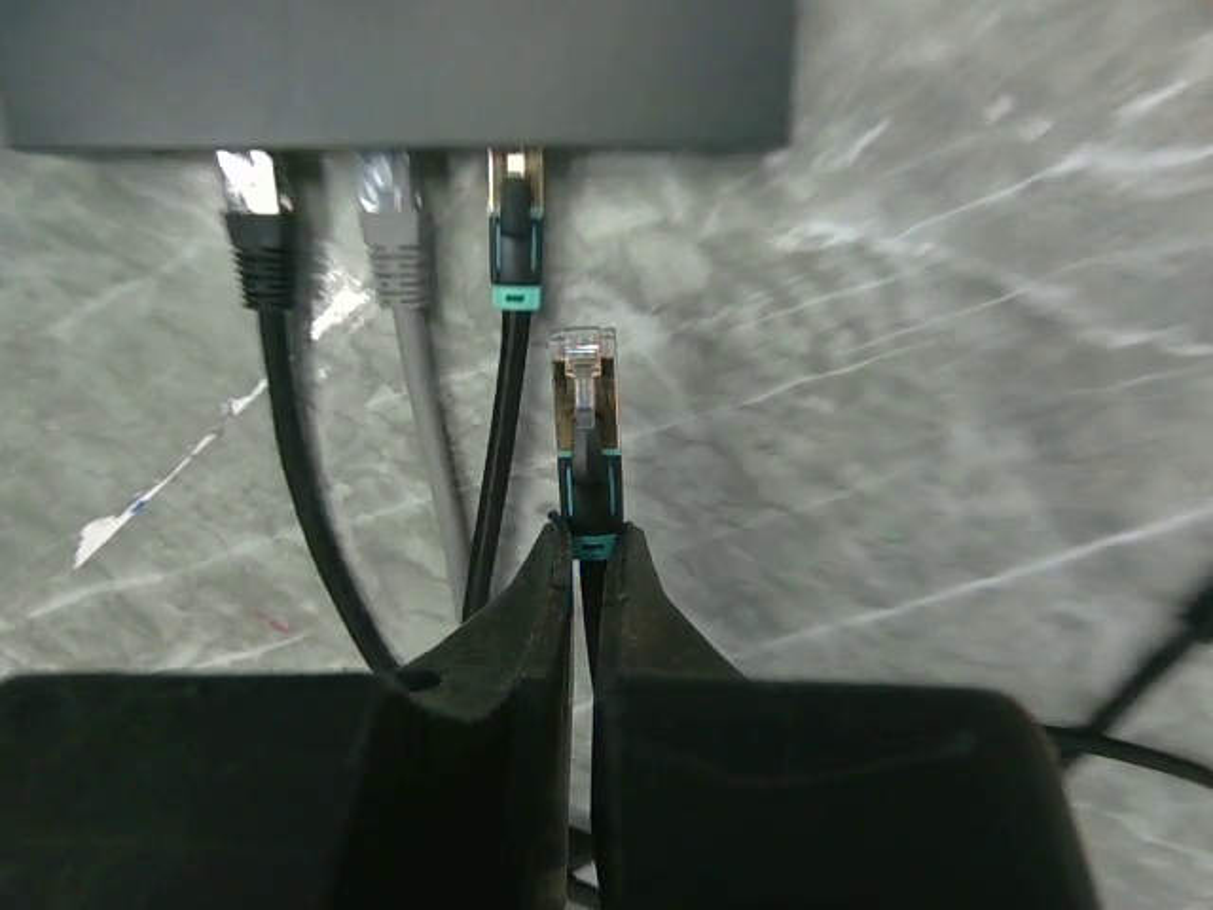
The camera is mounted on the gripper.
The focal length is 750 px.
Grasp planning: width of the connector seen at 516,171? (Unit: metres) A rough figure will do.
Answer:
around 0.01 m
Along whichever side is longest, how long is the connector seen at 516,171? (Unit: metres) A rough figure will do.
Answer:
around 0.03 m
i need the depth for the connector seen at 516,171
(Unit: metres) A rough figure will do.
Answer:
around 0.16 m
